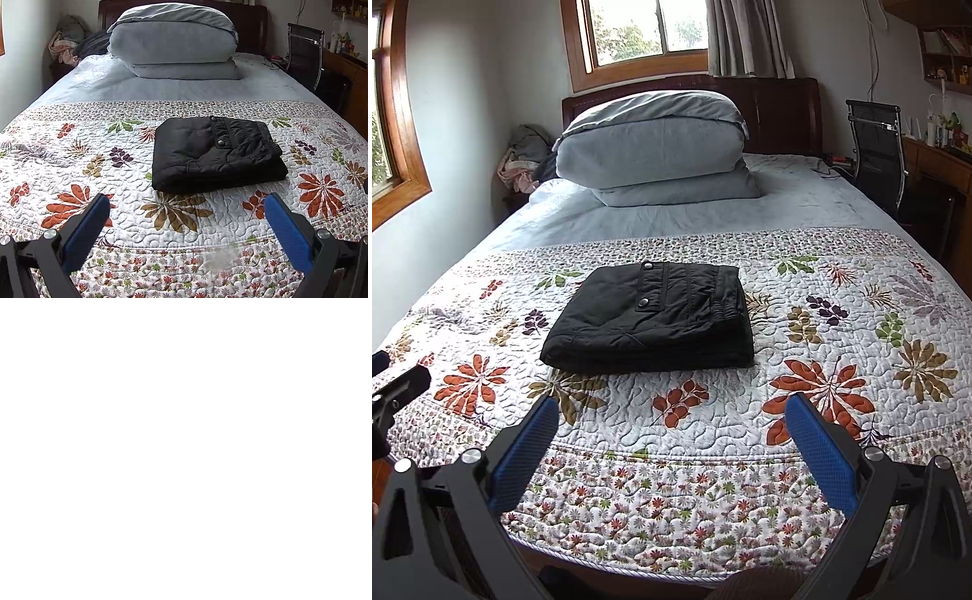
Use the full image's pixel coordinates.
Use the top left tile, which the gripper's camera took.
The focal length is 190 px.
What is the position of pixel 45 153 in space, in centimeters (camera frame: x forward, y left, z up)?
(45.7, 42.0, -1.8)

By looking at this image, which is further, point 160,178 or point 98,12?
point 98,12

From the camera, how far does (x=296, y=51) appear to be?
126.7 centimetres

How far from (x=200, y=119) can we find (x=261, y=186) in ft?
0.772

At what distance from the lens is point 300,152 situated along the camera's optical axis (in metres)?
0.518

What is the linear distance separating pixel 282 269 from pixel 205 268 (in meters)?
0.147

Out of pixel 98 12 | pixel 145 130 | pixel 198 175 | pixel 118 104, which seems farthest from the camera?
pixel 98 12

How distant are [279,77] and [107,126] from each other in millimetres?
1150

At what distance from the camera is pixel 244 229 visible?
334mm

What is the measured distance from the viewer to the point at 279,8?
1488 millimetres

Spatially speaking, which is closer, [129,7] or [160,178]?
[160,178]

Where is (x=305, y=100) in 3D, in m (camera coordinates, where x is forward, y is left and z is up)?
(0.858, -0.670, 0.267)

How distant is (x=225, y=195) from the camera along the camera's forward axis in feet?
1.332

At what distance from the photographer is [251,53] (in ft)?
5.629

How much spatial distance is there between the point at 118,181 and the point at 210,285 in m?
0.299

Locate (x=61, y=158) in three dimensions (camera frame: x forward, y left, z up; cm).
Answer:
(45.5, 34.8, -2.8)

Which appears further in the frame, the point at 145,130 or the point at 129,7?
the point at 129,7

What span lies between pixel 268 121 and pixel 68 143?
0.712 meters

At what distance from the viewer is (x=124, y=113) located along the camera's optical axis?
2.231 ft

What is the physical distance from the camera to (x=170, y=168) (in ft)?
1.227

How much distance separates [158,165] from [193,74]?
2.403 ft

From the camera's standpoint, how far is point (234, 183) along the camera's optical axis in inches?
16.41

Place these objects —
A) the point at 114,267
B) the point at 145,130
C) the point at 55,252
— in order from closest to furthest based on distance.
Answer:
the point at 55,252 → the point at 114,267 → the point at 145,130
